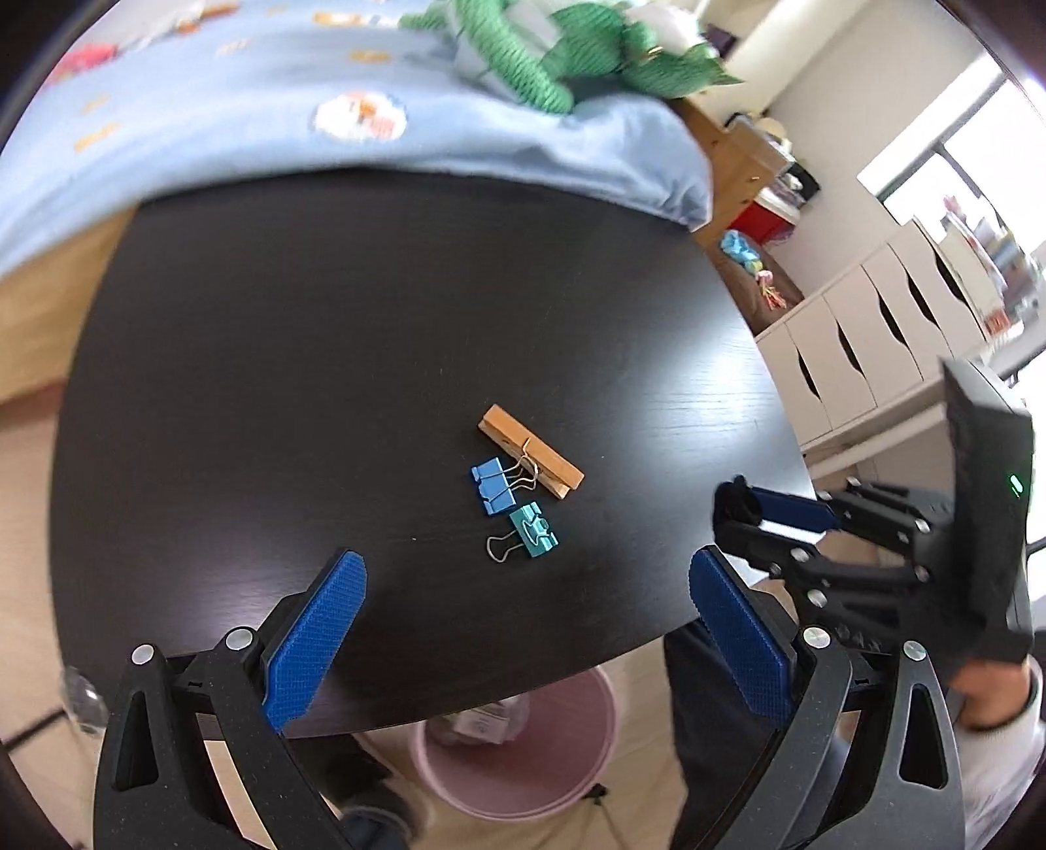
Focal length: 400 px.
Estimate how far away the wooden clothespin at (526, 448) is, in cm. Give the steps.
True size ≈ 6.0 cm
Edges: (485, 414), (574, 488)
Size in pixels = √((574 − 485)² + (488 − 414)²) = 116 px
Depth = focal length × true size / size in pixels = 400 × 6.0 / 116 = 20.7 cm
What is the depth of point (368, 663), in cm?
15.1
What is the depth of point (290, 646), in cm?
6.5
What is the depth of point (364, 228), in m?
0.239
